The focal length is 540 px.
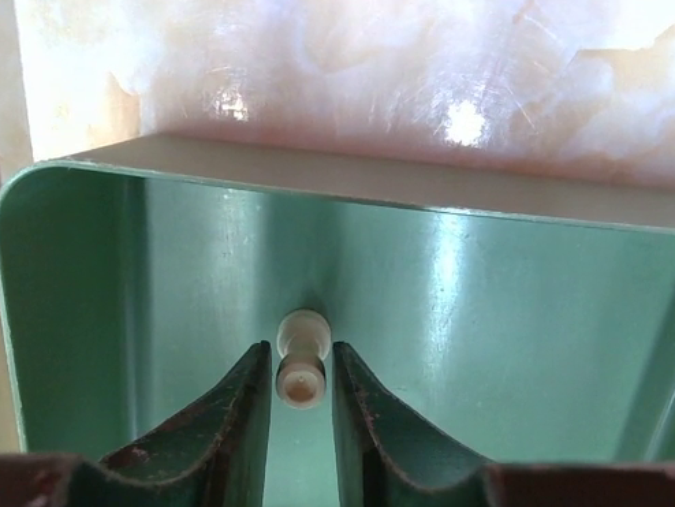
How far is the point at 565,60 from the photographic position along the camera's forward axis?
0.471 feet

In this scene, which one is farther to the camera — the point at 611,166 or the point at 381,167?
the point at 611,166

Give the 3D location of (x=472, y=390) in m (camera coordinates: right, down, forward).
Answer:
(0.044, 0.044, 0.173)

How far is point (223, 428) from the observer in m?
0.09

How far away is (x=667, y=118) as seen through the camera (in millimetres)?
149

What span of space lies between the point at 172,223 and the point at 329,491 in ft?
0.35

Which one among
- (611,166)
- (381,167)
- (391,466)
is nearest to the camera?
(391,466)

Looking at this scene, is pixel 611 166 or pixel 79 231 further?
pixel 611 166

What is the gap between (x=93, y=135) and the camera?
148 millimetres

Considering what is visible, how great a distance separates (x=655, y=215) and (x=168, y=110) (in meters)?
0.12

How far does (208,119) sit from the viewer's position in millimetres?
147

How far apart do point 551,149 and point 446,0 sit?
0.159ft

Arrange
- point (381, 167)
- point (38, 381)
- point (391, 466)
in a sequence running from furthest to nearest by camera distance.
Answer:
1. point (381, 167)
2. point (38, 381)
3. point (391, 466)

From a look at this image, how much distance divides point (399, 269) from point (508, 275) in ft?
0.11

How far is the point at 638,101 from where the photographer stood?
0.482 ft

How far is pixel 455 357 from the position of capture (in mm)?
169

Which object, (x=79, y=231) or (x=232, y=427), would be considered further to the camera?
(x=79, y=231)

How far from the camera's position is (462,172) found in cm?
14.1

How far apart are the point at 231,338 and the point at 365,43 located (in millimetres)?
94

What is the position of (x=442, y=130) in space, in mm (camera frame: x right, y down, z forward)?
(28, -33, 149)

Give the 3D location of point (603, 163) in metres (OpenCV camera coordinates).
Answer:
(0.074, -0.025, 0.152)

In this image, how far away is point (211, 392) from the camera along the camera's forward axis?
0.10 m

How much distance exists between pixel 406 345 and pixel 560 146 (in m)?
0.07
